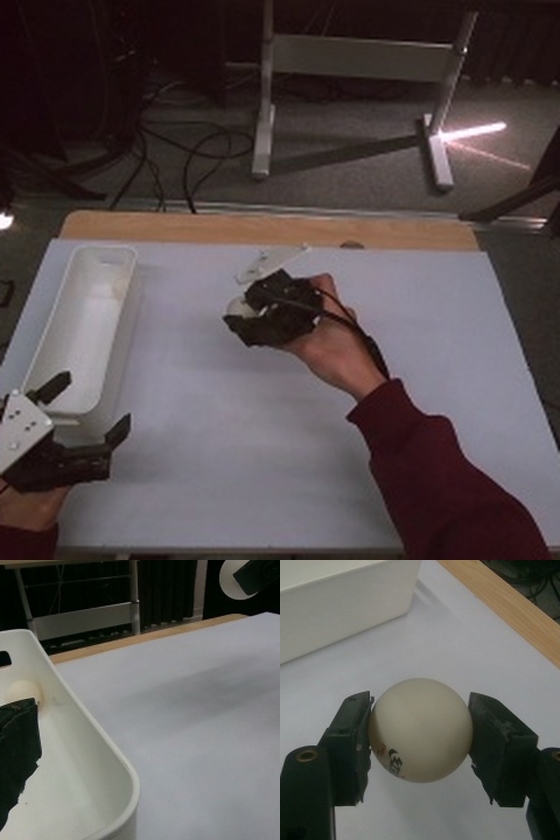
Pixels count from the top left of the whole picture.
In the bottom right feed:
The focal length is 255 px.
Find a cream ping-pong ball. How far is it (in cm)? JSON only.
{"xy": [419, 730], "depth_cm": 8.3}
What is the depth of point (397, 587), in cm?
28.3
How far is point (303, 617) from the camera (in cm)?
24.4
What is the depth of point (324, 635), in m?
0.28
